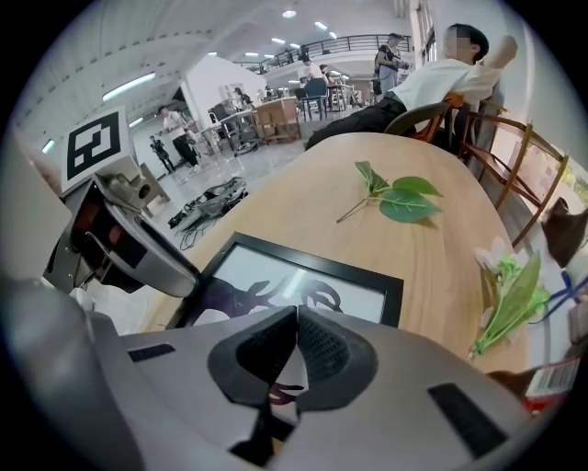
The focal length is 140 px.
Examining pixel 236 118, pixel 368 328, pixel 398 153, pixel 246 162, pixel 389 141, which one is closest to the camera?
pixel 368 328

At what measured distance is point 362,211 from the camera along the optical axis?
18.4 cm

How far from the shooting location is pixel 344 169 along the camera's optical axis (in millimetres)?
274

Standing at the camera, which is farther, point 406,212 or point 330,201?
point 330,201

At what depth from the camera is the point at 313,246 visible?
6.40 inches

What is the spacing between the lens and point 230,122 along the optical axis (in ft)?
8.54

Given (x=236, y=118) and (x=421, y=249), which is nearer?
(x=421, y=249)

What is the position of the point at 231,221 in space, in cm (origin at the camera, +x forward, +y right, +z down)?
(23.2, -11.7, -3.1)

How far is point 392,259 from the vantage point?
0.430 ft

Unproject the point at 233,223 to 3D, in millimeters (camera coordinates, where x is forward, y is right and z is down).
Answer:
(226, -109, -27)

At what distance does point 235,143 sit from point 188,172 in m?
1.38

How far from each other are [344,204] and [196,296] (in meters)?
0.24

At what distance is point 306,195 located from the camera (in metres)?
0.23

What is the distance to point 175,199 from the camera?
1.88 m

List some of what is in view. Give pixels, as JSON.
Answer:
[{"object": "flower stem", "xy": [511, 295]}, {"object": "red-capped bottle", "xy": [550, 377]}]

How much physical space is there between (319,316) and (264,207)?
0.20 m

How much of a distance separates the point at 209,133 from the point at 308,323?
4785mm

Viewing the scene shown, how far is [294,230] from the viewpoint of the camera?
18.6cm
